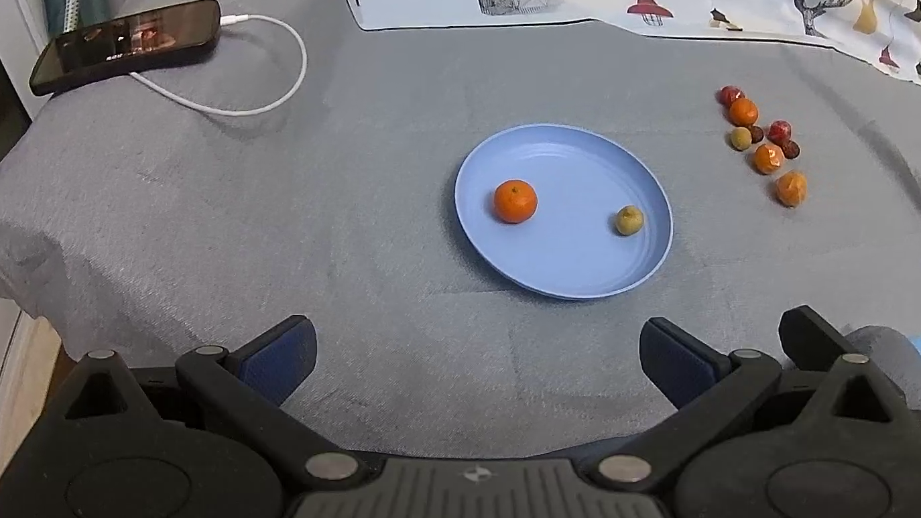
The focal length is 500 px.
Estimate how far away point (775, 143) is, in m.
0.554
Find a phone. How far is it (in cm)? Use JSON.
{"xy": [127, 43], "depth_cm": 28.9}
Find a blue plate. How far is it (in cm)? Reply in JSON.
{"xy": [651, 182], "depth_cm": 45.8}
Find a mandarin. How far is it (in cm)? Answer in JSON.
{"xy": [515, 201], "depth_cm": 42.3}
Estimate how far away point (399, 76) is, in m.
0.558
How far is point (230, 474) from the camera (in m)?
0.052
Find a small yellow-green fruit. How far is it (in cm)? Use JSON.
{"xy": [630, 220], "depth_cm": 42.9}
